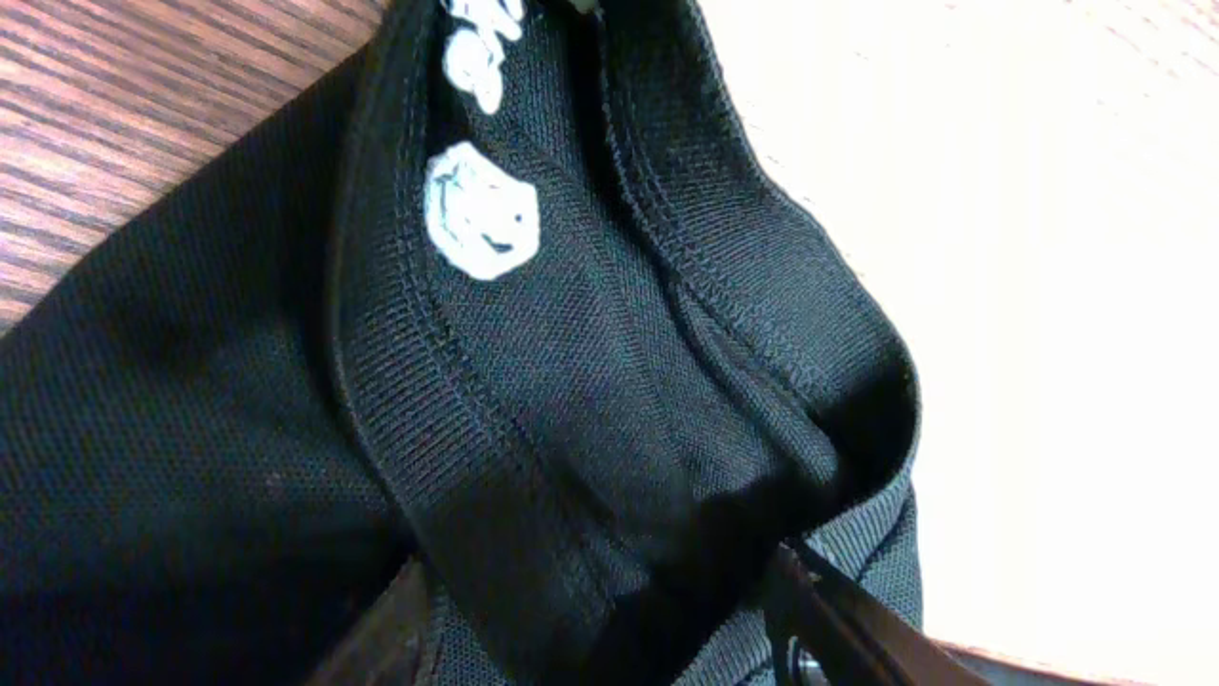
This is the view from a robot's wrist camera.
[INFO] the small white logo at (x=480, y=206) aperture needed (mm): 17
